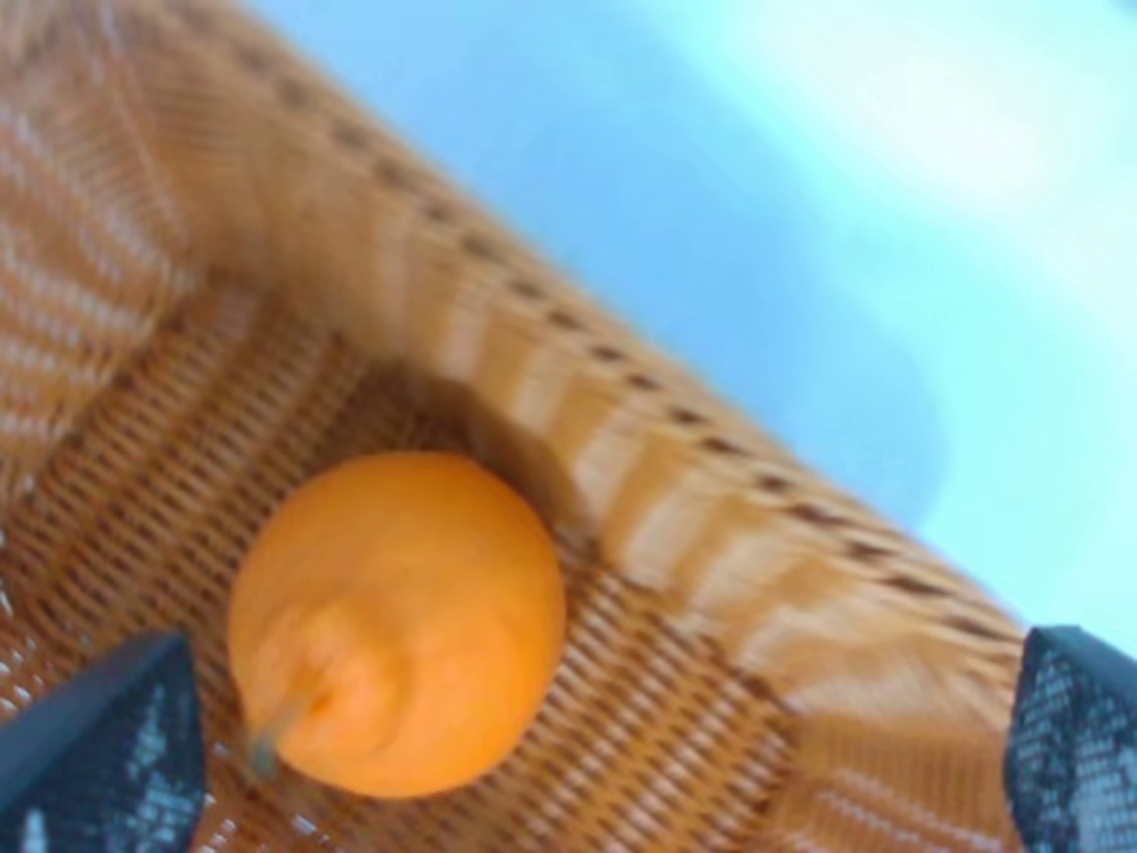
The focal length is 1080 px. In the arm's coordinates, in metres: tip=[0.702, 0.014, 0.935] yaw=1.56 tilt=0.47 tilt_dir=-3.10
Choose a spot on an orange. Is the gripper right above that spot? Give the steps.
Orange: at (400, 621)
Spot straight below the gripper: (575, 585)
Gap right in the image ~ -0.039 m
Gap up in the image ~ -0.003 m
Image right, in the arm's axes = (cos(yaw), sin(yaw)) = (cos(1.56), sin(1.56)) = (0.011, 1.000)
Image up, in the arm's axes = (-sin(yaw), cos(yaw)) = (-1.000, 0.011)
Move = gap right * image right + gap up * image up = -0.039 * (0.011, 1.000) + (-0.003) * (-1.000, 0.011) = (0.003, -0.039) m
Target = tip + move = (0.702, 0.014) + (0.003, -0.039) = (0.705, -0.025) m
Length of the move = sqrt(0.003**2 + (-0.039)**2) = 0.039 m
Lined up (within 0.02 m)? 0.039 >= 0.02, so no
